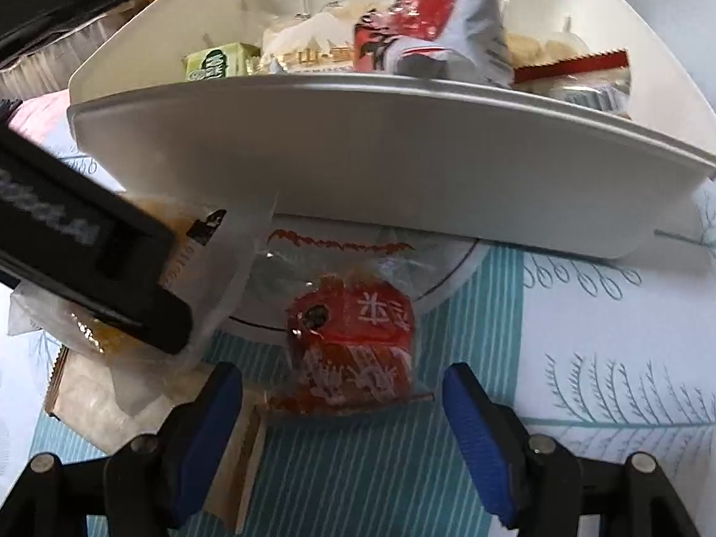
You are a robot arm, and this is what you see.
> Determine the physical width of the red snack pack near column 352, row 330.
4.2 cm.
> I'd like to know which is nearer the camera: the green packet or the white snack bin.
The white snack bin.
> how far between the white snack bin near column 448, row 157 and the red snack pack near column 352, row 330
6.8 cm.
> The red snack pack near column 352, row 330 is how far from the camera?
12.3 cm.
